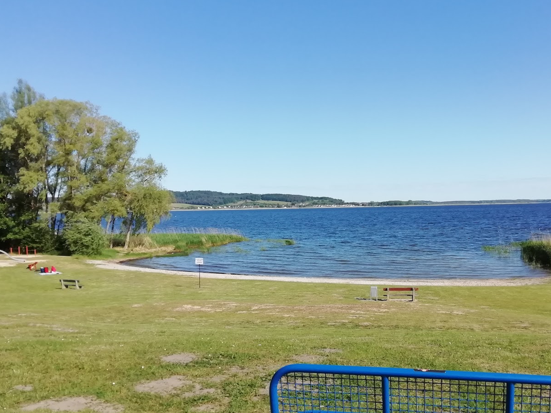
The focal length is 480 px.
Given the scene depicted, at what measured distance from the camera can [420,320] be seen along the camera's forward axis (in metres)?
15.2

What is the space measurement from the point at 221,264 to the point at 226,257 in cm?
609

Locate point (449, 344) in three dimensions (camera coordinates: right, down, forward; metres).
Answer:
(3.67, 2.91, 9.78)

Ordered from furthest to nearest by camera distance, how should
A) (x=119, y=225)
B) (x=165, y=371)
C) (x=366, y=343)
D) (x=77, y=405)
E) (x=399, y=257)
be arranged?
(x=119, y=225)
(x=399, y=257)
(x=366, y=343)
(x=165, y=371)
(x=77, y=405)

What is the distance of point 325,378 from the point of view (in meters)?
4.10

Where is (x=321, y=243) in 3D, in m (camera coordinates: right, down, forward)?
(6.65, 5.26, 67.97)

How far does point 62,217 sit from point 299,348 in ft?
159

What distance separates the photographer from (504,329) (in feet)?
44.3

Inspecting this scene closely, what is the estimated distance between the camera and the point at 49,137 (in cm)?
5051

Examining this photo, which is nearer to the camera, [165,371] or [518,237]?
[165,371]

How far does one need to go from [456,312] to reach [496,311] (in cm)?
158

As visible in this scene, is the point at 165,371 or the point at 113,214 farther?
the point at 113,214

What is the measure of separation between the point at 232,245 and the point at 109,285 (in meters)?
37.7

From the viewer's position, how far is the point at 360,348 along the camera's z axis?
9.22 meters

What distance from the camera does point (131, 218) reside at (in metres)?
54.1

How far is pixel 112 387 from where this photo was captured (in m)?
7.27

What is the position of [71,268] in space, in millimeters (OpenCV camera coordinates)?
(-14833, 4566, 35926)

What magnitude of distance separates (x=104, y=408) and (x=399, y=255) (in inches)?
1751

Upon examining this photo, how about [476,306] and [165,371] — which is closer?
[165,371]

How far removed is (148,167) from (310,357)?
1950 inches

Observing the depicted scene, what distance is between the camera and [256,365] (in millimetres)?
8061

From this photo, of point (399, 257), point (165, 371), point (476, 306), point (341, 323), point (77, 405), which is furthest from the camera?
point (399, 257)

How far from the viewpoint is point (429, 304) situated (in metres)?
19.9
